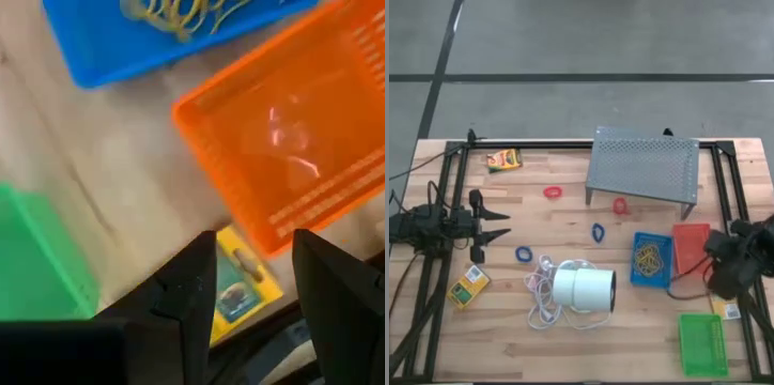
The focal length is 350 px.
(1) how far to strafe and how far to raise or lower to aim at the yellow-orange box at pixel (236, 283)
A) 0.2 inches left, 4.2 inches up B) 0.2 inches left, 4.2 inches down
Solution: B)
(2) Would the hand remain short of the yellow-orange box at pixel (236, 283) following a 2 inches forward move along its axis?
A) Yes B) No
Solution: A)
